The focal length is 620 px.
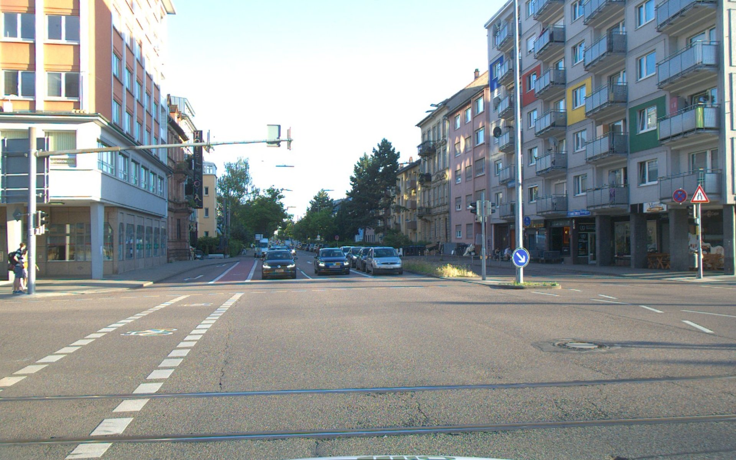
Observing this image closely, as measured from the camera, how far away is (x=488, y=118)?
57300mm

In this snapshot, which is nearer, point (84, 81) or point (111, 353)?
point (111, 353)

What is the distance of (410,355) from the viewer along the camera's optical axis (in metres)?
7.76

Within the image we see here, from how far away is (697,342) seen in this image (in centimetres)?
839

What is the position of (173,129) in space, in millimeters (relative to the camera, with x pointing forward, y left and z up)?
(63969, 20734, 9542)

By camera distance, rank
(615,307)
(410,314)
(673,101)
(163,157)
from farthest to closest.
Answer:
(163,157), (673,101), (615,307), (410,314)

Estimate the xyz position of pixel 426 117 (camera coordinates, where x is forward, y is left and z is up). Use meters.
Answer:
(78.77, -6.68, 13.26)

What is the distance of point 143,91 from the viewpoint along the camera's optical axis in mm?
49295

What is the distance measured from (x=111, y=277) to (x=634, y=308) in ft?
90.3

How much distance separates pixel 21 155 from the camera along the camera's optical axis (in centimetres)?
2488

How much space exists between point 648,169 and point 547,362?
30.1 metres

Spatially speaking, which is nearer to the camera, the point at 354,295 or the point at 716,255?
the point at 354,295

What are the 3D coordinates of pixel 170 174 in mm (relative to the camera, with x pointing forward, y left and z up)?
(62558, 20558, 5005)

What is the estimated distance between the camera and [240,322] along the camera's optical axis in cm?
1073

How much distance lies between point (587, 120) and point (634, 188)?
669cm

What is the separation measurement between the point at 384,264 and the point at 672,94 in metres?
17.0

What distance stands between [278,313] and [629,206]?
28.8 metres

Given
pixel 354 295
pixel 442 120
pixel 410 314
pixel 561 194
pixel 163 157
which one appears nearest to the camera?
pixel 410 314

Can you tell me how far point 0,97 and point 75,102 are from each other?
3544 mm

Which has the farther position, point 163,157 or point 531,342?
point 163,157

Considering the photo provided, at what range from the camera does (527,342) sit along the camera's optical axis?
8468mm

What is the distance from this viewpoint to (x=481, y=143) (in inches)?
2302

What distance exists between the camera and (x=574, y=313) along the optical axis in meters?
11.4
